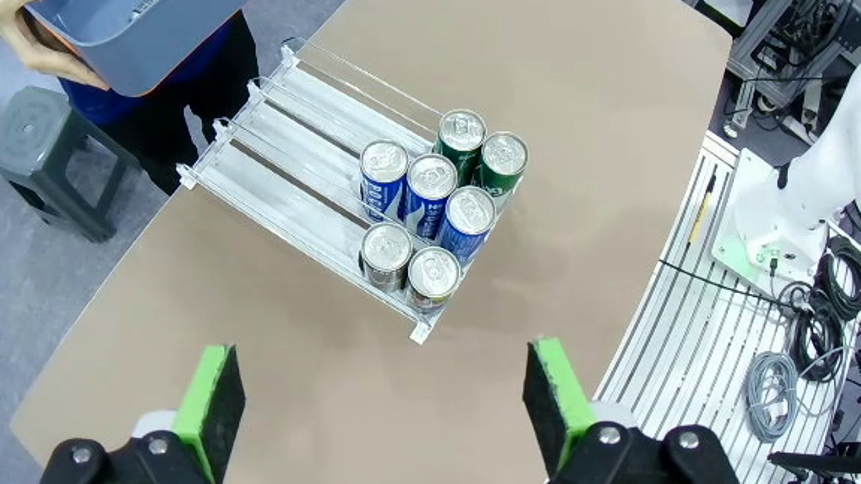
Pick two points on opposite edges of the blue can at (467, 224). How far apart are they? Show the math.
Real size ≈ 4.5 cm
Edges: (446, 214), (486, 234)
Size in pixels = √((486 - 446)² + (234 - 214)²) = 45 px
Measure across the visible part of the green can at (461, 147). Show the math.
Real size ≈ 4.6 cm
Edges: (437, 140), (479, 152)
Size in pixels = √((479 - 437)² + (152 - 140)²) = 44 px
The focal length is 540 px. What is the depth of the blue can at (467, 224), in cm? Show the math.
Depth = focal length × real size / size in pixels = 540 × 4.5 / 45 = 54.0 cm
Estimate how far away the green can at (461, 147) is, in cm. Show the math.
Depth = focal length × real size / size in pixels = 540 × 4.6 / 44 = 56.5 cm
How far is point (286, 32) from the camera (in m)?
1.940
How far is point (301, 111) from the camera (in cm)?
73.2
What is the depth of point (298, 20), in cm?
197.1
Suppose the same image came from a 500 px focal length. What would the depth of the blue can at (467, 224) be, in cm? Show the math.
Depth = focal length × real size / size in pixels = 500 × 4.5 / 45 = 50.0 cm
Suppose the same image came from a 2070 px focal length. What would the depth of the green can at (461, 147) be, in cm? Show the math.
Depth = focal length × real size / size in pixels = 2070 × 4.6 / 44 = 216.4 cm
